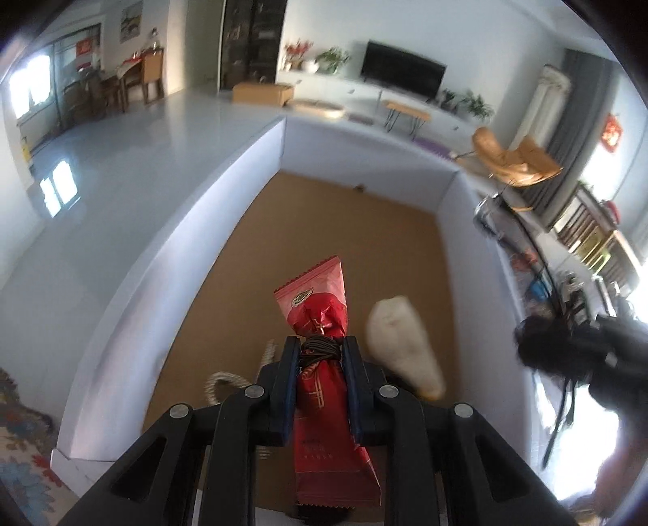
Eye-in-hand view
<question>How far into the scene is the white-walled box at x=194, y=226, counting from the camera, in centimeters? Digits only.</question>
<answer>20.9</answer>
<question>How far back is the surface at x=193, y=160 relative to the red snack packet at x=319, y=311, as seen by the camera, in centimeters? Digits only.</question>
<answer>123.0</answer>
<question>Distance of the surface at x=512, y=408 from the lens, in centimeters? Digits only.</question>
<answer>13.4</answer>
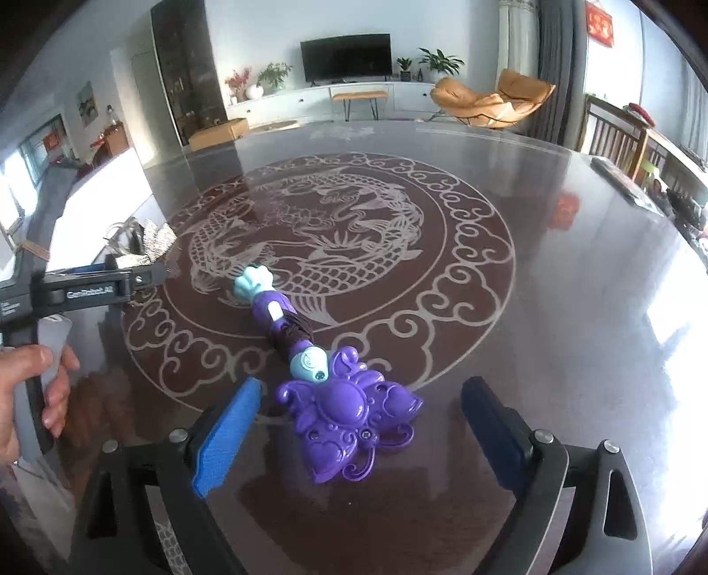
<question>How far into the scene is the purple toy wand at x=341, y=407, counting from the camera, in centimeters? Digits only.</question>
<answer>10.5</answer>
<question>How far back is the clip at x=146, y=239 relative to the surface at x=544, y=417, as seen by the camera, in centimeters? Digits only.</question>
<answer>9.0</answer>
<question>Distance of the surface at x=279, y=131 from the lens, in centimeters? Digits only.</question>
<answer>46.5</answer>
